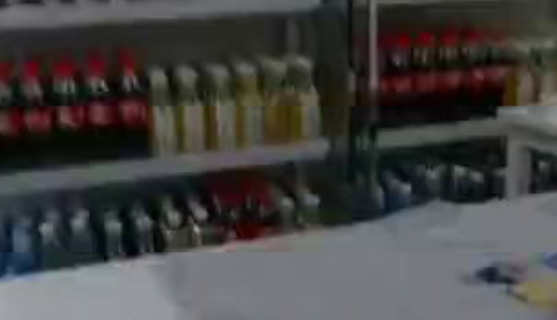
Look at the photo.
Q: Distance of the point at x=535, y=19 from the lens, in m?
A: 2.039 m
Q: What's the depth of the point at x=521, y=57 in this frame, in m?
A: 1.678 m
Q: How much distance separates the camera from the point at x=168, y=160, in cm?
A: 139.5 cm
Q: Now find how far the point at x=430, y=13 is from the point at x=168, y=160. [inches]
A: 37.9 in
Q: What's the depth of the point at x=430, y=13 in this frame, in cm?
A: 187.3 cm
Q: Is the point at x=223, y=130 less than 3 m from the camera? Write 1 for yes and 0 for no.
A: 1
